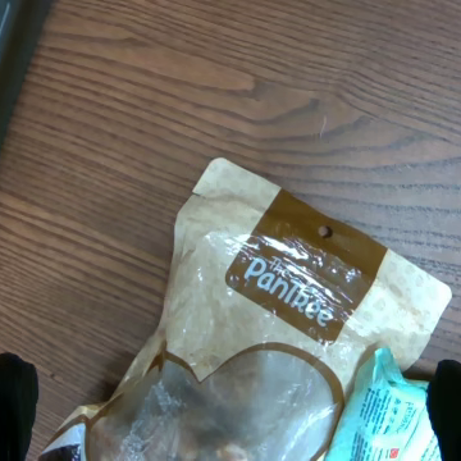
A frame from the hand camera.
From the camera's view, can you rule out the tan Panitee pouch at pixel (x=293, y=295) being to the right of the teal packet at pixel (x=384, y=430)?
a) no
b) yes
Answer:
b)
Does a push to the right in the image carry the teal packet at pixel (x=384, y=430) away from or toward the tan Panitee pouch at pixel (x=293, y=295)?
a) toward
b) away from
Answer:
b)
